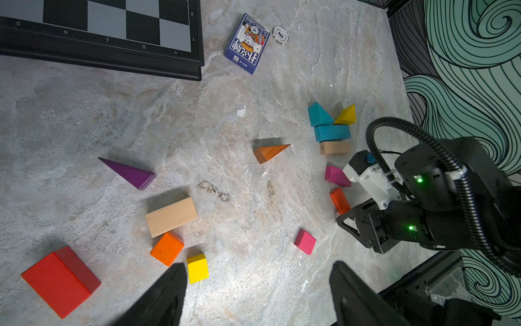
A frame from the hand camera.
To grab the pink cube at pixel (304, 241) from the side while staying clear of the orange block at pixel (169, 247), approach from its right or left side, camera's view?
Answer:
right
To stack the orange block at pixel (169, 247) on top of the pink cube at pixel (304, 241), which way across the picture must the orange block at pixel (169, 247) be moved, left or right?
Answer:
right
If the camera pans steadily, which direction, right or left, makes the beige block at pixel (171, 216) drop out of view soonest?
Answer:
right
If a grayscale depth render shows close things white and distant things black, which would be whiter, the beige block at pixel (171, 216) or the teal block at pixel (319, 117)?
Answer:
the beige block
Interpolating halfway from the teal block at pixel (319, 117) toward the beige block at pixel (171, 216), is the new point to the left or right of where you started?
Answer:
left
